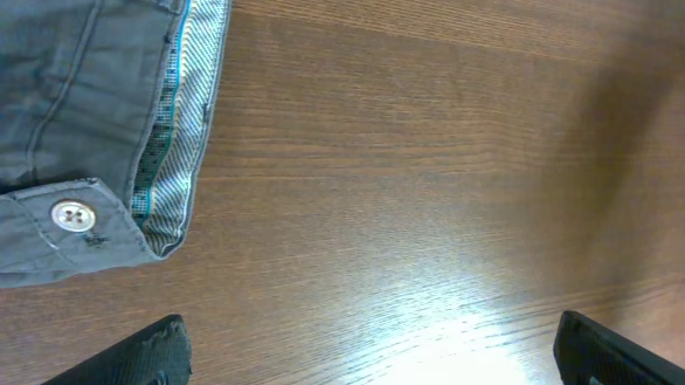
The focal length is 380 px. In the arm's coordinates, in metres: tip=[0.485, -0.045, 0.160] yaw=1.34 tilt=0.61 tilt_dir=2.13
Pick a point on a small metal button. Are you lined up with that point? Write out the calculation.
Small metal button: at (74, 215)
Where the gripper would land, going straight down: (258, 240)
Error right in the picture ≈ -0.084 m
Error up in the picture ≈ 0.022 m
Picture right, in the arm's axes = (cos(yaw), sin(yaw)) = (cos(1.34), sin(1.34)) = (0.229, 0.973)
Picture up, in the arm's axes = (-sin(yaw), cos(yaw)) = (-0.973, 0.229)
Move = error right × picture right + error up × picture up = -0.084 × (0.229, 0.973) + 0.022 × (-0.973, 0.229) = (-0.041, -0.077) m
Target = tip + move = (0.485, -0.045) + (-0.041, -0.077) = (0.444, -0.122) m
Distance to move = √((-0.041)² + (-0.077)²) = 0.087 m
Lined up (within 0.02 m)? 0.087 ≥ 0.02, so no
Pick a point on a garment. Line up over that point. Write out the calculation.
Garment: at (112, 50)
Where the gripper would land, going straight down: (258, 240)
Error right in the picture ≈ -0.074 m
Error up in the picture ≈ 0.100 m
Picture right, in the arm's axes = (cos(yaw), sin(yaw)) = (cos(1.34), sin(1.34)) = (0.229, 0.973)
Picture up, in the arm's axes = (-sin(yaw), cos(yaw)) = (-0.973, 0.229)
Move = error right × picture right + error up × picture up = -0.074 × (0.229, 0.973) + 0.100 × (-0.973, 0.229) = (-0.114, -0.049) m
Target = tip + move = (0.485, -0.045) + (-0.114, -0.049) = (0.371, -0.094) m
Distance to move = √((-0.114)² + (-0.049)²) = 0.124 m
Lined up before moving (within 0.02 m)? 0.124 ≥ 0.02, so no
